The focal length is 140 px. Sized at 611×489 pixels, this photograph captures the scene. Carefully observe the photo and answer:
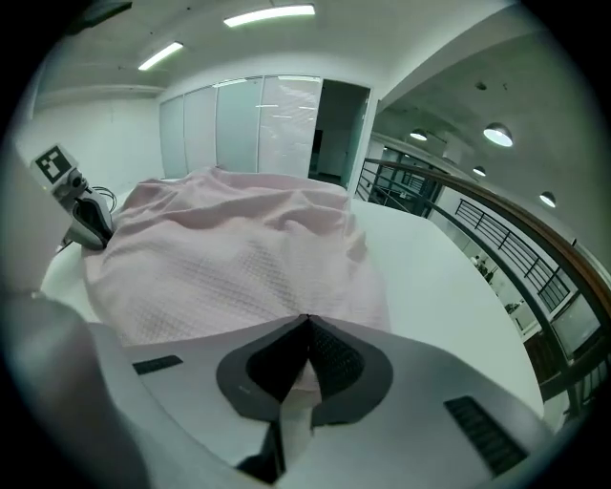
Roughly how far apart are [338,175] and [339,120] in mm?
2100

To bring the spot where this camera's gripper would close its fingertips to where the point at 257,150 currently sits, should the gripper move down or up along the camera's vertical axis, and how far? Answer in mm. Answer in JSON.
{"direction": "up", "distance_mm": 2220}

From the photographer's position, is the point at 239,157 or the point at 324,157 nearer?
the point at 239,157

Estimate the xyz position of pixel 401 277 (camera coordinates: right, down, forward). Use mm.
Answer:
(146, 47, 205)

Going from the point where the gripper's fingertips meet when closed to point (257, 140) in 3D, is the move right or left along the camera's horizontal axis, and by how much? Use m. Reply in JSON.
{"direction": "left", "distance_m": 1.151}

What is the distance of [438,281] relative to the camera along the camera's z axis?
20.6 cm

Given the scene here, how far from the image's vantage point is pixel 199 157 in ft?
8.981

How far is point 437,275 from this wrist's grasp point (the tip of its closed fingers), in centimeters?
27.4

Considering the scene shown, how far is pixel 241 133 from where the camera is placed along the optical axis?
2456 millimetres

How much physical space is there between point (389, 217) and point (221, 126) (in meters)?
4.004

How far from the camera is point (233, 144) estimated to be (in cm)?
260.3

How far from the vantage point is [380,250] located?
26.0cm

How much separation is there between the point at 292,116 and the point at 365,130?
4.801 feet

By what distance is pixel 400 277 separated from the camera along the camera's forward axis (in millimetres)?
205

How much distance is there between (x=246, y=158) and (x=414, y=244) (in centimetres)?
365.2

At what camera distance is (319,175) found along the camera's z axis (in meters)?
5.270

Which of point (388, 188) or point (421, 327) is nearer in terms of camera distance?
point (421, 327)

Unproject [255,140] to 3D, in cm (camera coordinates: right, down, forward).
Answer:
(-120.4, -234.1, 256.1)

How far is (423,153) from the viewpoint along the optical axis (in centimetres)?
405.9

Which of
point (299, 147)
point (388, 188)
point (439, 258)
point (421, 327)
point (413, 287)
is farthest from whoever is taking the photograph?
point (388, 188)

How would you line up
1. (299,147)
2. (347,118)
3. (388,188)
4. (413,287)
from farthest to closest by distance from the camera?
(388,188)
(347,118)
(299,147)
(413,287)

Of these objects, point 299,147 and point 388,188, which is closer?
point 299,147

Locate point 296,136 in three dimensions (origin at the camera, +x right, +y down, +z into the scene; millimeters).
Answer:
(-293, -2309, 2482)

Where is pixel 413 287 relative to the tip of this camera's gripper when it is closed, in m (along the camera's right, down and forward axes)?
(0.166, 0.008, 0.082)

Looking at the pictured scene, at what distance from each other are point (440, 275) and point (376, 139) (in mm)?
6374

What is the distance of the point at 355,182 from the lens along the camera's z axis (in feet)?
9.419

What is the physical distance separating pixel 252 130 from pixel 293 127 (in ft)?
2.973
